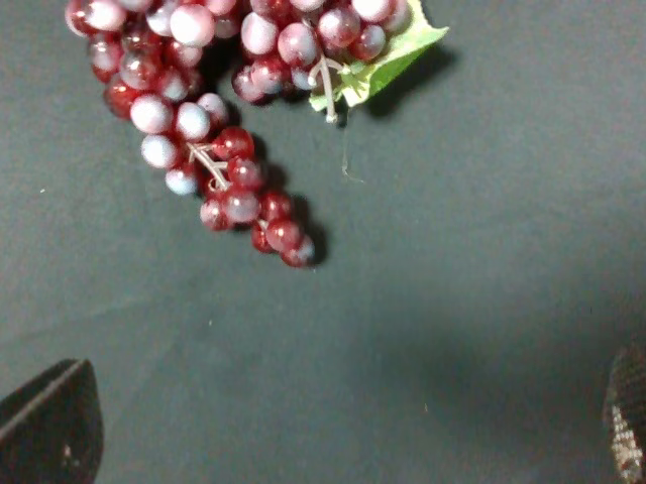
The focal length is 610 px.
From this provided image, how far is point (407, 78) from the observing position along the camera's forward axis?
1.081 ft

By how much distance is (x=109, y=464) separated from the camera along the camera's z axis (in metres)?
0.337

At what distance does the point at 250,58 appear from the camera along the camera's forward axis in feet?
1.009

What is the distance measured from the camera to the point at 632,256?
1.142ft

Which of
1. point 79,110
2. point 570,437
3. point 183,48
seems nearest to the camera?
point 183,48

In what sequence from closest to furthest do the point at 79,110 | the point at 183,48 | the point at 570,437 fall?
1. the point at 183,48
2. the point at 79,110
3. the point at 570,437

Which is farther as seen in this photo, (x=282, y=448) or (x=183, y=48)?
(x=282, y=448)

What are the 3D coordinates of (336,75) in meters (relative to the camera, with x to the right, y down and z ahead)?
(0.004, -0.084, 0.303)

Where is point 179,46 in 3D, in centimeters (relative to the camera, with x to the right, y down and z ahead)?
(-7.0, -9.4, 29.0)

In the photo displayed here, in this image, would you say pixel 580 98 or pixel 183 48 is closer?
pixel 183 48

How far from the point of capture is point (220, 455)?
1.120 feet

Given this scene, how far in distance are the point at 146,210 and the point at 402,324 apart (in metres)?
0.152

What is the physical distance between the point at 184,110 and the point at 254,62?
4.2 cm

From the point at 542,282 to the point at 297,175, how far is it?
0.150m

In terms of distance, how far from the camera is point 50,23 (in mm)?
313

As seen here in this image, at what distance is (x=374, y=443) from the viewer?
34.7 centimetres

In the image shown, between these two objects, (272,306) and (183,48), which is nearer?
(183,48)

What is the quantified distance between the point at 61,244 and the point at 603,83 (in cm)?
30.4

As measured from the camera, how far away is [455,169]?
13.25 inches

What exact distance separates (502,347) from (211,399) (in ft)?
0.542

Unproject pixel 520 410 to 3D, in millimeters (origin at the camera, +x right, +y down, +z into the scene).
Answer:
(109, 94, 351)

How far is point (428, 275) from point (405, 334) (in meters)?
0.035

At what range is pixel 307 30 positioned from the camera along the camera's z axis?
28.2 cm
